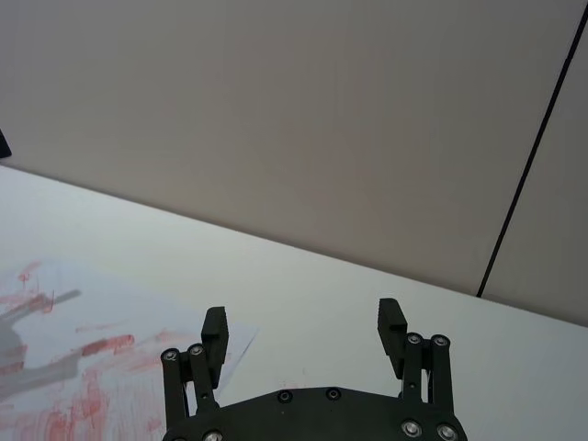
- dist the spot at (x=363, y=303) to the spot at (x=533, y=333) (mm): 165
- the spot at (x=509, y=426) vs the spot at (x=363, y=303) nearer camera: spot at (x=509, y=426)
- the spot at (x=503, y=417) depth from viewpoint (mm): 281
- distance between the spot at (x=207, y=129) and the spot at (x=509, y=426) (mm): 414
- farther from lens, the spot at (x=177, y=158) or the spot at (x=533, y=333): spot at (x=177, y=158)
- range the spot at (x=177, y=158) to the spot at (x=525, y=268) (mm): 424
